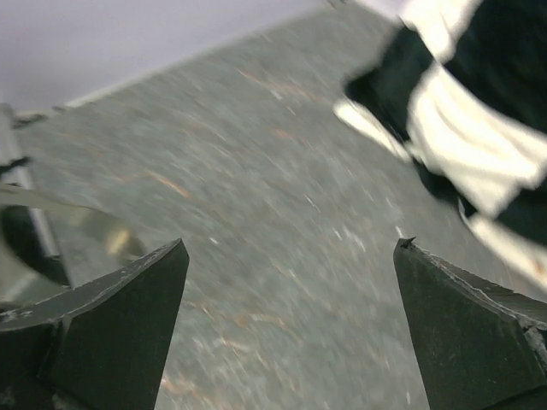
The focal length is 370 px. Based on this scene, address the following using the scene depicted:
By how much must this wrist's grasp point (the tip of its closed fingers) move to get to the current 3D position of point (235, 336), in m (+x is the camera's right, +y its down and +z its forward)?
(-0.046, 0.118, 0.233)

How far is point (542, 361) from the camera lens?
59 mm

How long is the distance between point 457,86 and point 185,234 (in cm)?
35.6

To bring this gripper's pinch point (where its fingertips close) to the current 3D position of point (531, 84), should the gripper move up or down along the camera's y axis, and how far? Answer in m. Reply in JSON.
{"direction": "up", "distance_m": 0.129}

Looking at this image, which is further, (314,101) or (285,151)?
(314,101)

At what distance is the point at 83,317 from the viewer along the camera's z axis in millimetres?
79

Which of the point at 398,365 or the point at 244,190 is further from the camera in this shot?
the point at 244,190

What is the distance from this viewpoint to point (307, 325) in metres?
0.383

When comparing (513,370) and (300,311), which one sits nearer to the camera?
(513,370)

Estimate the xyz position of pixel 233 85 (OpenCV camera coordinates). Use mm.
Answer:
(-67, -204, 636)

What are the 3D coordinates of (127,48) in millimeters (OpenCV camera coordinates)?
(-270, -292, 701)

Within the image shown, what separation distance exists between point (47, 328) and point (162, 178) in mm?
469

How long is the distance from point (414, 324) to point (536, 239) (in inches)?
14.27

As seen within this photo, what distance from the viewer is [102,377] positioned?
0.086 m

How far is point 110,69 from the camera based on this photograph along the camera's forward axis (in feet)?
2.330

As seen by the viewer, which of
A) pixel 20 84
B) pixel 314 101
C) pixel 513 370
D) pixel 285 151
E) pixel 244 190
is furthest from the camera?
pixel 20 84

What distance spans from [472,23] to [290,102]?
291 millimetres

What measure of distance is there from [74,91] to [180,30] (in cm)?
23.0

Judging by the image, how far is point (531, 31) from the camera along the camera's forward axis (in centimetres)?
32.3

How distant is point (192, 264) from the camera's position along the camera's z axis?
436 millimetres

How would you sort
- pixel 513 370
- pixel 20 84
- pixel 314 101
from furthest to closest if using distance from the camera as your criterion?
1. pixel 20 84
2. pixel 314 101
3. pixel 513 370

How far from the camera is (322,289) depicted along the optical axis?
0.405 m

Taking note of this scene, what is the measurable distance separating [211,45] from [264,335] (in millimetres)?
634

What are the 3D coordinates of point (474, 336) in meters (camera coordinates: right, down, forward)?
(0.046, 0.030, 0.081)

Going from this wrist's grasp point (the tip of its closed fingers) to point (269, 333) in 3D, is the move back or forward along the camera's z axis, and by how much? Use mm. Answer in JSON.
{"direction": "forward", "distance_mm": 232}

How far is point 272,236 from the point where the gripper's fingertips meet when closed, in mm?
303

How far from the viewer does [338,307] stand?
392 millimetres
